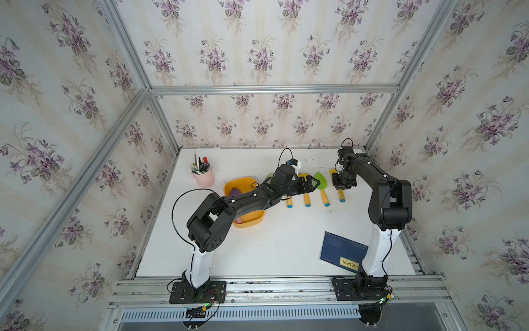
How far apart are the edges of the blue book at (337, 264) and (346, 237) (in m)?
0.123
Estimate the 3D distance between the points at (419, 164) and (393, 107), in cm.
32.4
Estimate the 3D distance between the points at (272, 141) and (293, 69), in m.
0.432
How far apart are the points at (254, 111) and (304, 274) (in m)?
0.811
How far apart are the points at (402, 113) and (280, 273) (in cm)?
94.3
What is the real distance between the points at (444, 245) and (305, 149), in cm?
76.6
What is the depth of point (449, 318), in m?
0.702
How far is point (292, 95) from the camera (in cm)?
102.6
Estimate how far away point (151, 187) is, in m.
1.017
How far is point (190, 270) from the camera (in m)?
0.596
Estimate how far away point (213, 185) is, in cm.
106.2
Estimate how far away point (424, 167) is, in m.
0.881
